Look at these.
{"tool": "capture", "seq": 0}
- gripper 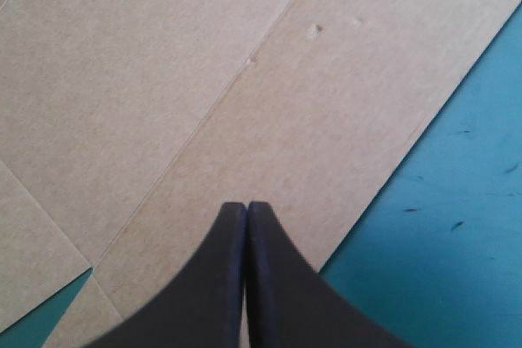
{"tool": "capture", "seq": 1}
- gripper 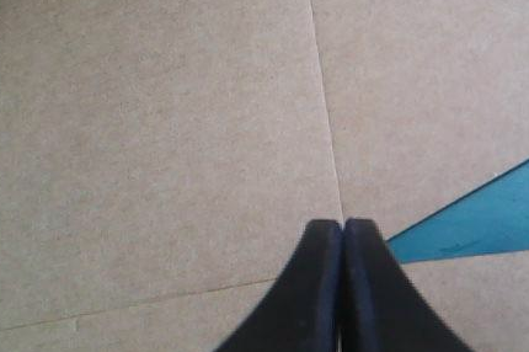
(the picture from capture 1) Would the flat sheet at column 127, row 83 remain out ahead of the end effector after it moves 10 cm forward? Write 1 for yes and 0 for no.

1

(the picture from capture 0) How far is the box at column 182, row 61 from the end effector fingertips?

16.0 cm

